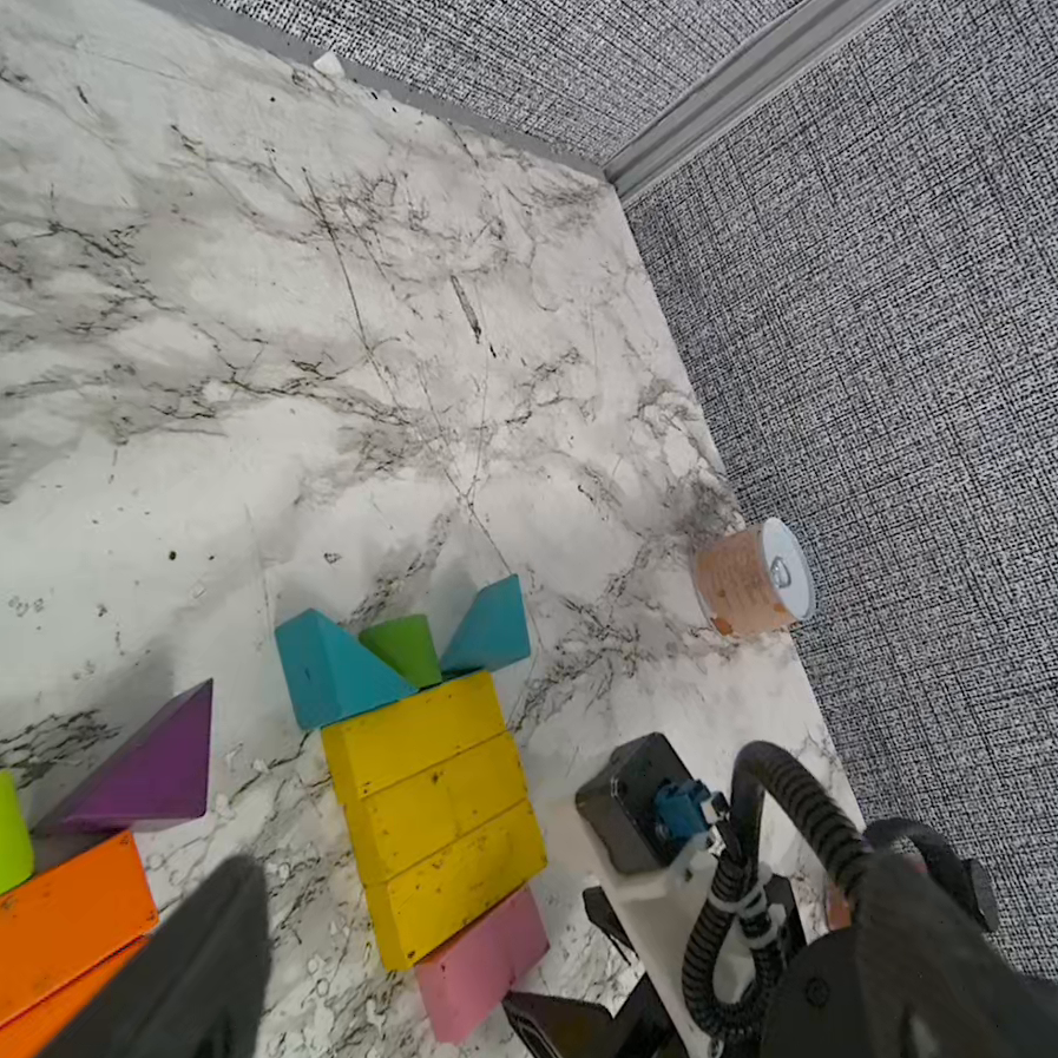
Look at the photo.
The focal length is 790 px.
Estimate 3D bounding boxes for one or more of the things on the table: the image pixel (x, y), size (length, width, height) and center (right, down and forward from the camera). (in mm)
purple triangular block: [159, 776]; [38, 38, 28]; [-126, 66, 260] mm
teal triangular block: [330, 678]; [49, 25, 29]; [-81, 54, 320] mm

